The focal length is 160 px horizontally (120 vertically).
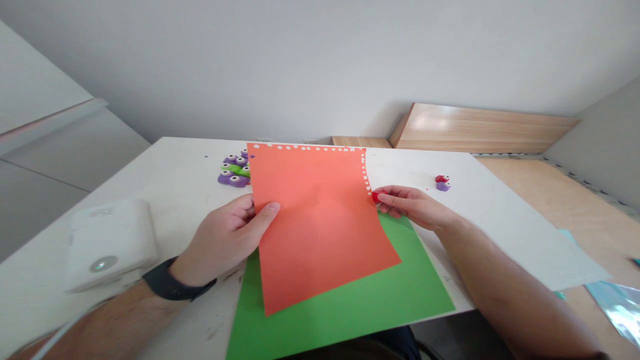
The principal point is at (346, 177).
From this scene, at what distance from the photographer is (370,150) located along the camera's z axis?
1.667ft

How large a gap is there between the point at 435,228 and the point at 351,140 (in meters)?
0.907

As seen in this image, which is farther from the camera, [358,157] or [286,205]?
[358,157]

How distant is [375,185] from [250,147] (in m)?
0.318

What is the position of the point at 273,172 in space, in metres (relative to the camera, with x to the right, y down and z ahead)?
(-0.112, -0.011, 0.238)

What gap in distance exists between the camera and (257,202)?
0.727 ft

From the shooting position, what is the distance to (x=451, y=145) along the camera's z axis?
1.136 metres

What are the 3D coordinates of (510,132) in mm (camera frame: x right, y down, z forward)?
(1165, -425, 1101)

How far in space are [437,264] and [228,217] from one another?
34.7 centimetres

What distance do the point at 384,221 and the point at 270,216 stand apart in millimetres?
219

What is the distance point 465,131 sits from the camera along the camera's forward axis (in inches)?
42.22

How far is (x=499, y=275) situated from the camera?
219 mm

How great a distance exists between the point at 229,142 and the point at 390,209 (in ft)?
1.437

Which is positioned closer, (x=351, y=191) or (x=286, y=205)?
(x=286, y=205)

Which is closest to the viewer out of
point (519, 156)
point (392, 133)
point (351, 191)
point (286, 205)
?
point (286, 205)

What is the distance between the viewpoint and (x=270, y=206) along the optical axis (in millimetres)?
221

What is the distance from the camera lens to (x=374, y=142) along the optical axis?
108.4cm

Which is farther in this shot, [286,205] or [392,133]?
[392,133]

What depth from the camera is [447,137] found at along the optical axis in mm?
1089

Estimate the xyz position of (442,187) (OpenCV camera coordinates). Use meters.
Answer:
(0.254, 0.035, 0.414)

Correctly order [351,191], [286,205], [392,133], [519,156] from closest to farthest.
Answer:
[286,205]
[351,191]
[392,133]
[519,156]

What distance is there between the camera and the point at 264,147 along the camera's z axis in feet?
0.759

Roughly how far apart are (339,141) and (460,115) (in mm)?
809
